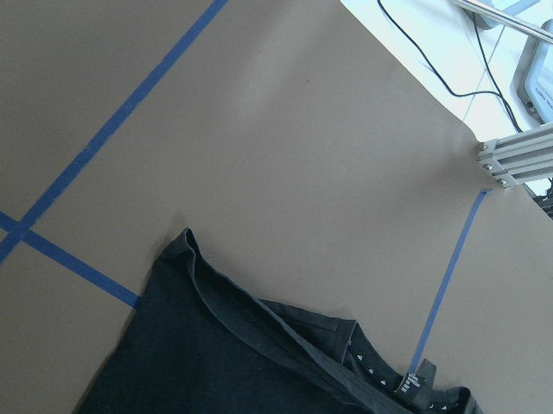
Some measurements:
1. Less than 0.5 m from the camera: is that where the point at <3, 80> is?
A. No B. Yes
B. Yes
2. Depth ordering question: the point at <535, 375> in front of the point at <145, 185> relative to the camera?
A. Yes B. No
B. No
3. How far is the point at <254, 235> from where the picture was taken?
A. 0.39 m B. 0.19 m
A. 0.39 m
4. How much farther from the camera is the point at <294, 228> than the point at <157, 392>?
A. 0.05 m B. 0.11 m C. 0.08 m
C. 0.08 m
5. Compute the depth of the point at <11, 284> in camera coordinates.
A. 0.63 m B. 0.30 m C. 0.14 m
B. 0.30 m
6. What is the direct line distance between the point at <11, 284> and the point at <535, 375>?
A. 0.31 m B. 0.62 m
B. 0.62 m
